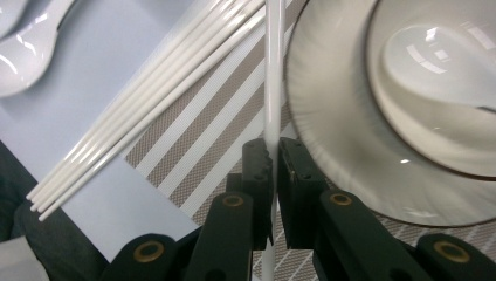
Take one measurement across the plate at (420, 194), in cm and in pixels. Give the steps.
Actual size ≈ 15.4 cm
Opposite edges: (301, 15), (440, 225)
Size in the image = √((440 − 301)² + (225 − 15)²) = 252 px
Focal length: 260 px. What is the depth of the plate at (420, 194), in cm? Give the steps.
Depth = focal length × actual size ÷ size in the image = 260 × 15.4 ÷ 252 = 15.9 cm
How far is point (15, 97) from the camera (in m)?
0.20
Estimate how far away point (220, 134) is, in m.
0.19
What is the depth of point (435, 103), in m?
0.16
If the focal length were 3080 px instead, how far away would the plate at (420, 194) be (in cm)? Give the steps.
Depth = focal length × actual size ÷ size in the image = 3080 × 15.4 ÷ 252 = 188.2 cm
